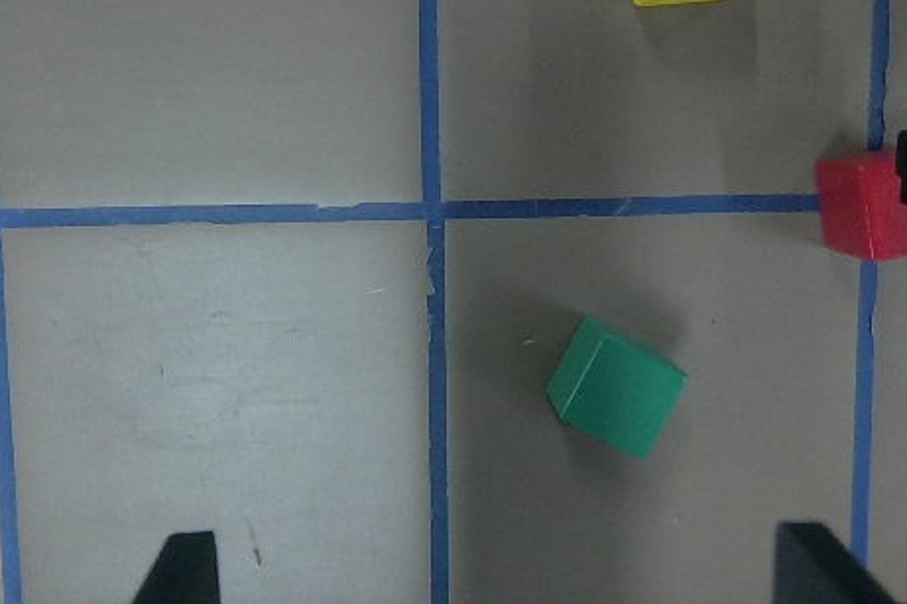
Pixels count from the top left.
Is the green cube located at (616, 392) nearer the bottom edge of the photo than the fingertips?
no

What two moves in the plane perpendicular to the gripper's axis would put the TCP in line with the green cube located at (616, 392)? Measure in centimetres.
8.5 cm to the right, 6.2 cm down

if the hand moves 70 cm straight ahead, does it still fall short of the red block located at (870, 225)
no

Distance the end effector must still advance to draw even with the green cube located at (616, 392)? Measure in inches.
around 11.5 in

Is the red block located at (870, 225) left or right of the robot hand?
right

